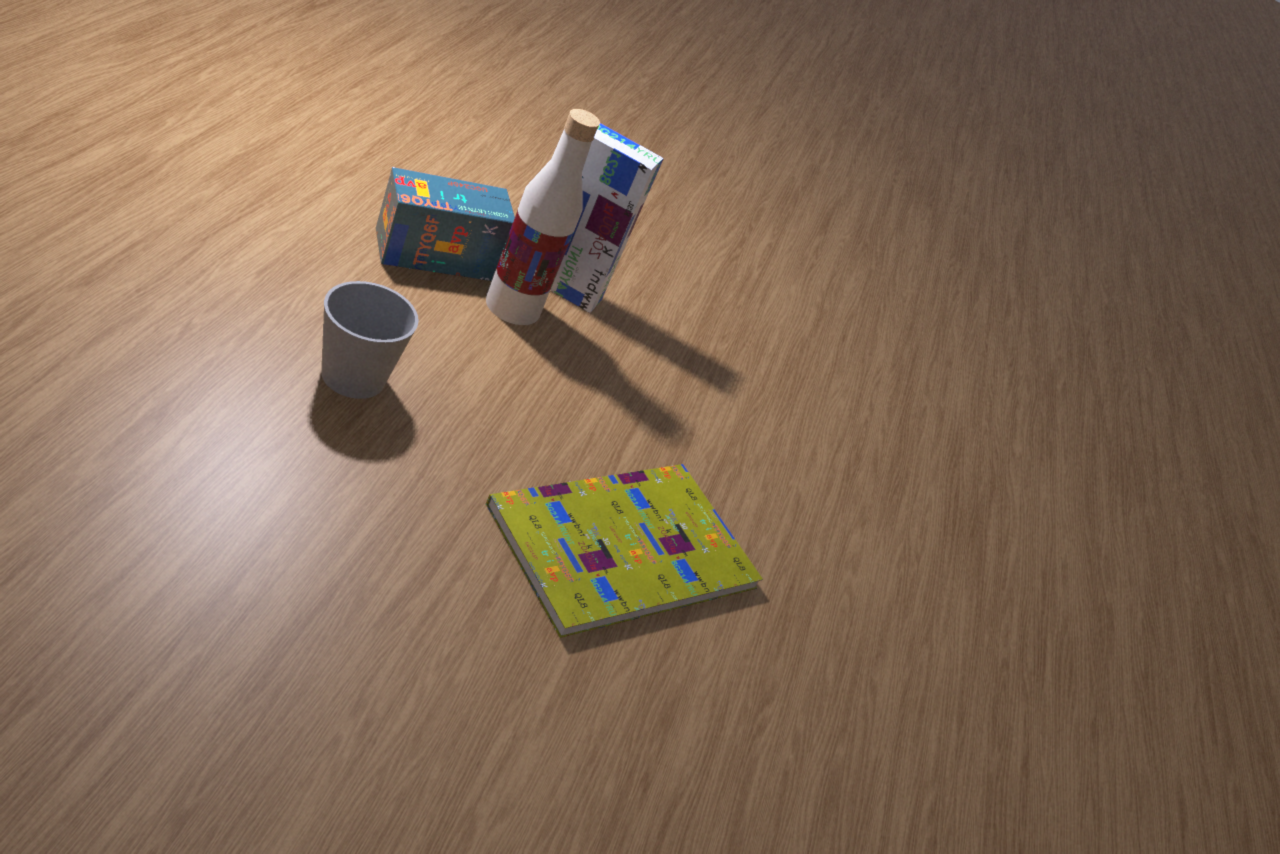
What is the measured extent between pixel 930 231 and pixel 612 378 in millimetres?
779

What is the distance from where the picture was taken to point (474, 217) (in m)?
1.181

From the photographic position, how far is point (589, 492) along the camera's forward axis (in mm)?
1040

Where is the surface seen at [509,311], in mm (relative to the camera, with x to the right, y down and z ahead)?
(-135, -120, 1194)

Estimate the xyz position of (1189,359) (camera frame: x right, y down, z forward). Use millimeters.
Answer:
(847, -104, 1776)

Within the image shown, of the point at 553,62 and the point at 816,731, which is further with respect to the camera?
the point at 553,62

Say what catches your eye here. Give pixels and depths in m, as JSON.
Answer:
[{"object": "cup", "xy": [358, 355], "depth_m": 0.992}, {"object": "box", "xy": [443, 224], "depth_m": 1.178}]

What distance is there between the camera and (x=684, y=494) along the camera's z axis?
42.75 inches

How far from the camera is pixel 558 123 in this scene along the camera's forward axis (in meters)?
1.570

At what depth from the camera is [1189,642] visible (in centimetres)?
123.7

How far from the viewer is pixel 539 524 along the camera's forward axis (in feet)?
3.240

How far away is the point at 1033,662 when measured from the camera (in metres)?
1.118

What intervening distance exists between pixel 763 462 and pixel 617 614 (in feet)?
1.009

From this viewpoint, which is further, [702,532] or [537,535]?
[702,532]

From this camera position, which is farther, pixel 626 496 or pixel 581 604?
pixel 626 496

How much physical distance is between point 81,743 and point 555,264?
632 mm

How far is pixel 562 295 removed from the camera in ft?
4.167

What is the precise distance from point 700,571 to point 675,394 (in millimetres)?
258
